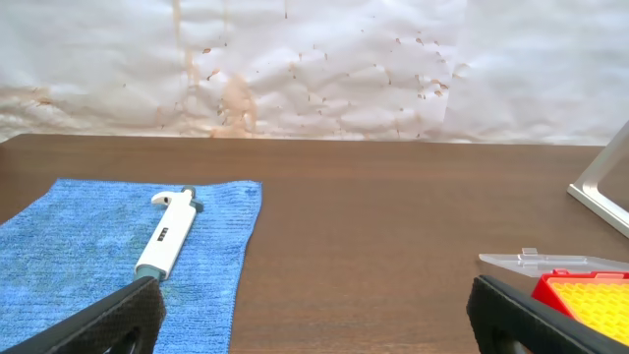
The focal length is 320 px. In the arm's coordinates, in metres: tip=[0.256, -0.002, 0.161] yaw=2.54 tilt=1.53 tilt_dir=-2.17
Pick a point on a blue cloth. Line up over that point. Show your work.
Blue cloth: pixel (73, 241)
Going straight down, the gripper lands: below the image
Gap right in the image ≈ -0.270 m
Gap up in the image ≈ 0.192 m
Image right, in the arm's axes = (cos(yaw), sin(yaw)) = (cos(2.54), sin(2.54)) = (-0.824, 0.566)
Image up, in the arm's axes = (-sin(yaw), cos(yaw)) = (-0.566, -0.824)
Move = gap right · image right + gap up · image up = -0.270 · (-0.824, 0.566) + 0.192 · (-0.566, -0.824) = (0.114, -0.311) m
New position = tip + move = (0.256, -0.002) + (0.114, -0.311) = (0.370, -0.313) m
Length of the move = √(0.114² + (-0.311)²) = 0.331 m
Lined up already (within 0.02 m)? 0.331 ≥ 0.02, so no
